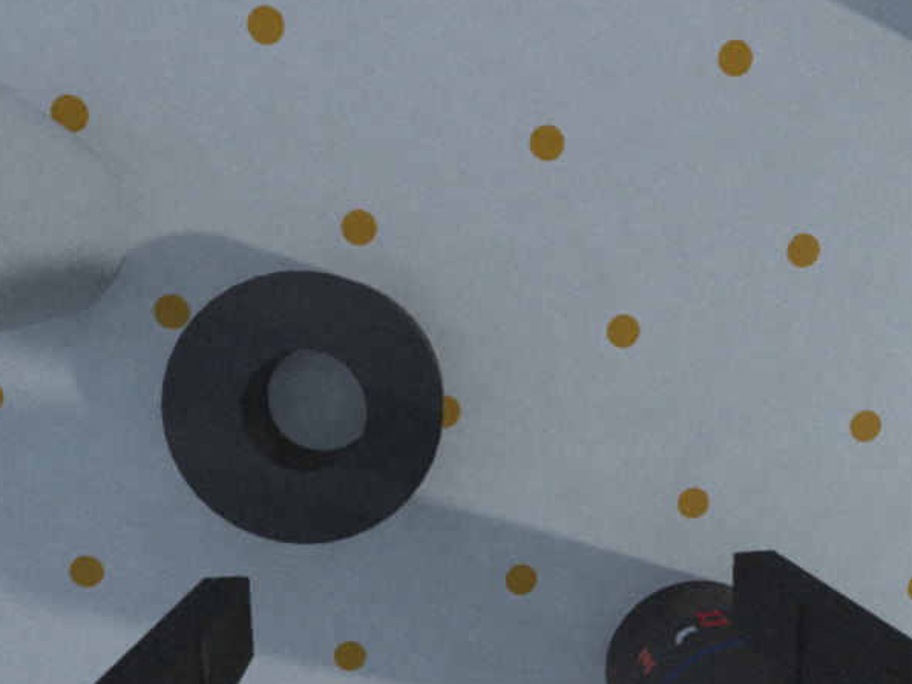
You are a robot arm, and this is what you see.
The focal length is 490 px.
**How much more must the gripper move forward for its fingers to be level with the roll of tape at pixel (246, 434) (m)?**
0.028

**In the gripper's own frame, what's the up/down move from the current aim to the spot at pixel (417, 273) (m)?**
up by 0.073

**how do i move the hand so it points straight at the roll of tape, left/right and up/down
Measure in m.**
left by 0.062 and up by 0.030

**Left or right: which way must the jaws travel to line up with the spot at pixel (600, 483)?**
right

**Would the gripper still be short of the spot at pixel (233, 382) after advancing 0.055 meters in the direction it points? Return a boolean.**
False

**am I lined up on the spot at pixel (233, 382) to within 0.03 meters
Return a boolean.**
False

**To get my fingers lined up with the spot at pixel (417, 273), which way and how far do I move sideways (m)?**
left by 0.019

